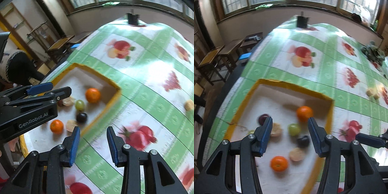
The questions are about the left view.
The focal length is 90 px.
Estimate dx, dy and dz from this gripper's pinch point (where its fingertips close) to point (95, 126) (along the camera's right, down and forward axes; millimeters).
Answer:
(2, 17, 73)

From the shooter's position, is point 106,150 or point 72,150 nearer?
point 72,150

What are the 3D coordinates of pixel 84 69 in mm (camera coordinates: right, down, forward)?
(-37, -81, 260)

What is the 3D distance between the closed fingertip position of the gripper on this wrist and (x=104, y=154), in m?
0.082

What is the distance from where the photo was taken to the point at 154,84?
0.207 m

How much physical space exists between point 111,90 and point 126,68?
0.090 meters

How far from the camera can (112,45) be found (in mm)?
283

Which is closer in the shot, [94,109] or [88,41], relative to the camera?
[94,109]

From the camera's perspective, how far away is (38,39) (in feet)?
3.734

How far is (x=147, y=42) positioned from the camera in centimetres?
25.3

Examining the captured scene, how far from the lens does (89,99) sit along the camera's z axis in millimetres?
207

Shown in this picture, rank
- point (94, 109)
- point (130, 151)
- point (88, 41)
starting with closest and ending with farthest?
point (130, 151) → point (94, 109) → point (88, 41)

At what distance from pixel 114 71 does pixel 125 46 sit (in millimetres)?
107

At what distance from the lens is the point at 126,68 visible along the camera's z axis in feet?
0.837

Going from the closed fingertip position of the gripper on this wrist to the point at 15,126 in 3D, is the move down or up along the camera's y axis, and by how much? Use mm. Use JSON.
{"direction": "up", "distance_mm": 25}

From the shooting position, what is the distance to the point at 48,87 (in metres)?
0.169

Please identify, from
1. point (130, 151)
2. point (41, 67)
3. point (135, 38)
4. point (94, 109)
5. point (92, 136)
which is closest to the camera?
point (130, 151)

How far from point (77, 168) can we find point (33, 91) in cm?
18.8

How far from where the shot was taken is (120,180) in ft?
0.408

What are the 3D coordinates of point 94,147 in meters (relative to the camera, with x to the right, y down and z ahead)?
(-0.006, 0.107, 0.176)

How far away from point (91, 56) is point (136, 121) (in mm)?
244

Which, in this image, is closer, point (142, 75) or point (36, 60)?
point (142, 75)

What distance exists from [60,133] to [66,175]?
0.361 ft

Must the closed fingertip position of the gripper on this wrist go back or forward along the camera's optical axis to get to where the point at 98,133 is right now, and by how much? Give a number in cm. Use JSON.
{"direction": "forward", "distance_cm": 6.4}

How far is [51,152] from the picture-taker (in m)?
0.059

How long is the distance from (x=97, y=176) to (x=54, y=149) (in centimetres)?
14.9

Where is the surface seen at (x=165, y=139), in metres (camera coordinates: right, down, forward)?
(0.150, 0.085, 0.140)
